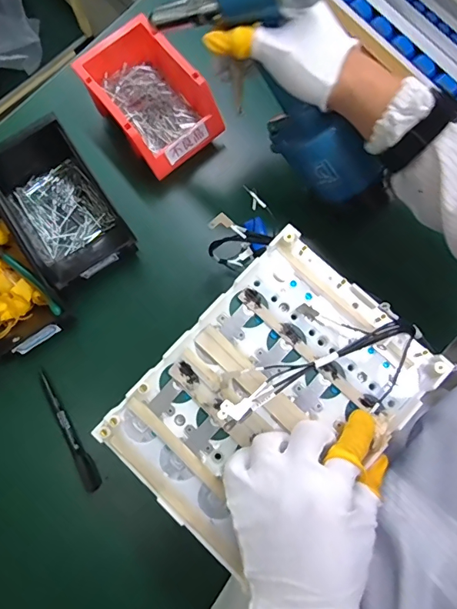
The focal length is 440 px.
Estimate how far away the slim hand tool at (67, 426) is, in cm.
49.2
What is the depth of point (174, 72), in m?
0.492
